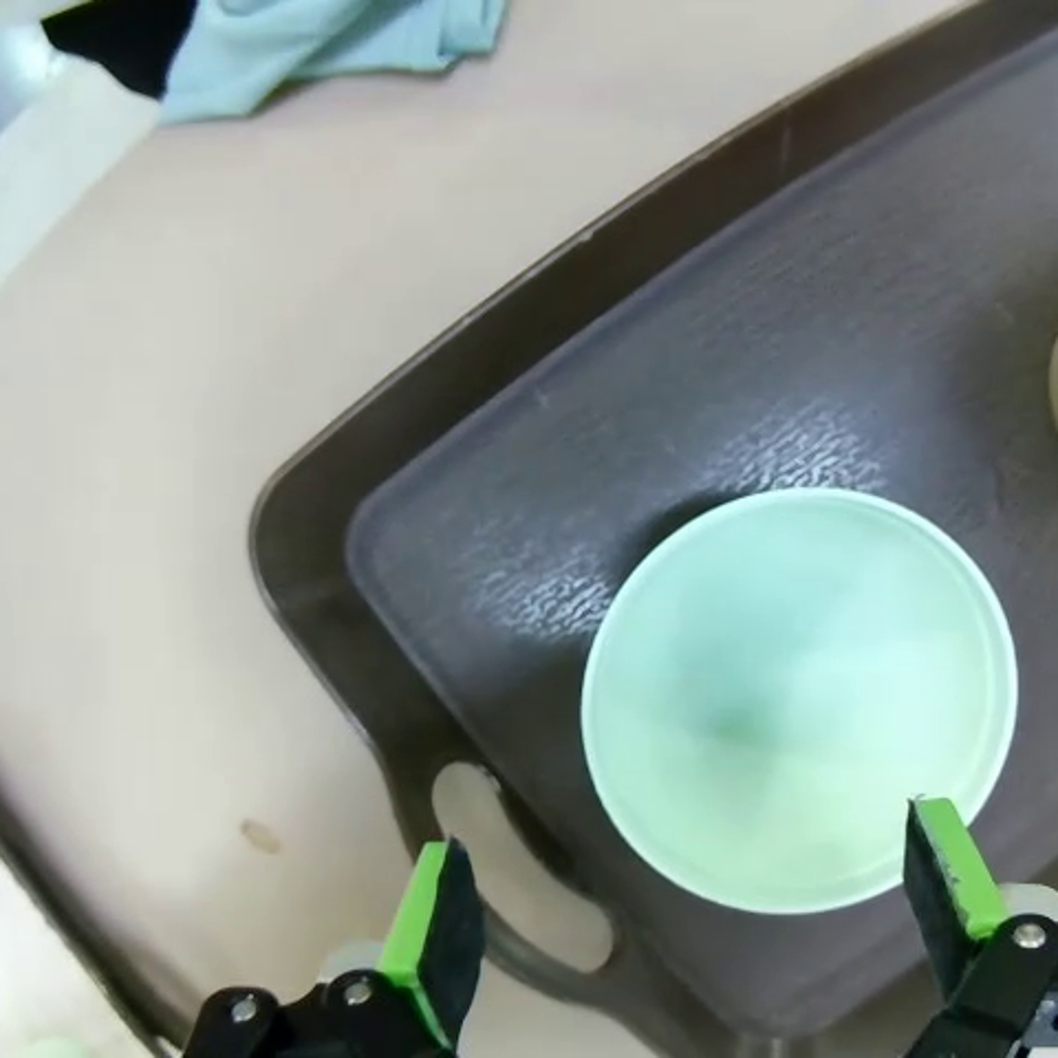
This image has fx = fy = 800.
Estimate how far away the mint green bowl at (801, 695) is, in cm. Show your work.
Real span ≈ 11.9 cm
Edge pixels: (628, 845), (964, 552)
Span in pixels = √((964 − 628)² + (845 − 552)²) = 446 px
Depth = focal length × real span / span in pixels = 800 × 11.9 / 446 = 21.3 cm
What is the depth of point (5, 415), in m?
0.215
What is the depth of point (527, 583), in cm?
24.3
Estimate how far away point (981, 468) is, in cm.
26.1
